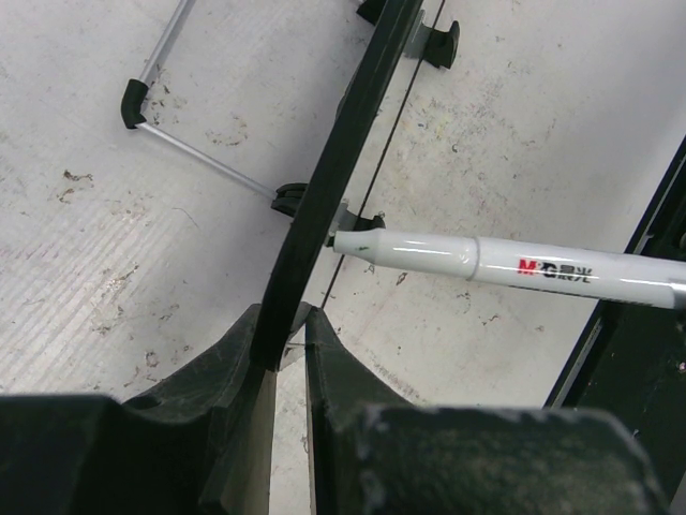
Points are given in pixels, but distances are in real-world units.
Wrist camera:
Q: distance between pixel x=185, y=97 and pixel x=43, y=72? Reply in plain English. Answer: The distance of pixel x=185, y=97 from pixel x=43, y=72 is about 3.0 in.
Can you tell how far pixel x=60, y=47 is from the camera? Reply in plain English. Answer: Pixel x=60, y=47 appears at a camera distance of 9.5 in.
How far from the camera would you say pixel x=194, y=24 is? Reply in plain English. Answer: From where the picture was taken, pixel x=194, y=24 is about 10.7 in away.
Find the distance between pixel x=43, y=72 and the camera. Reply in plain English. Answer: The distance from the camera to pixel x=43, y=72 comes out to 9.3 in.
Not the pixel distance, the real one: how far is pixel x=60, y=47 from pixel x=431, y=354? Reply in plain English. Answer: Measured in 3D, the distance from pixel x=60, y=47 to pixel x=431, y=354 is 11.6 in.
How far off is pixel x=325, y=341 from whoever took this picture? Reply in plain English. Answer: Measured from the camera, pixel x=325, y=341 is 4.3 in away.
Is it pixel x=185, y=97 or pixel x=431, y=354 that's closer to the camera? Reply in plain English. Answer: Measured from the camera, the closer of pixel x=185, y=97 and pixel x=431, y=354 is pixel x=185, y=97.
Camera-to-pixel x=432, y=216 range? Reply in plain English. Answer: In camera coordinates, pixel x=432, y=216 has a depth of 13.0 in.
